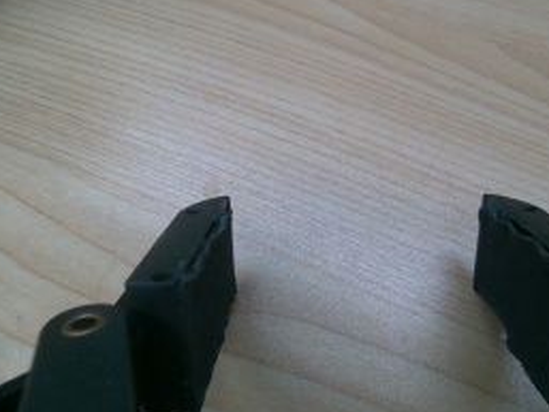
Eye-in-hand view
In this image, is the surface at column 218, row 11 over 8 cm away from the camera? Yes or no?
yes
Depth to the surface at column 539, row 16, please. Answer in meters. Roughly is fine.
Its depth is about 0.15 m.
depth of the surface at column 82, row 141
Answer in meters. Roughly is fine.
I'd say 0.13 m.
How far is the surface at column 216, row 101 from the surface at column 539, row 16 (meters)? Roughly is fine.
Roughly 0.11 m.
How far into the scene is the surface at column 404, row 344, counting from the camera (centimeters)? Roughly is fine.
It's roughly 10 cm from the lens.
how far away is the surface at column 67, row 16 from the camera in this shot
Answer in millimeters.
The camera is 164 mm from the surface at column 67, row 16.
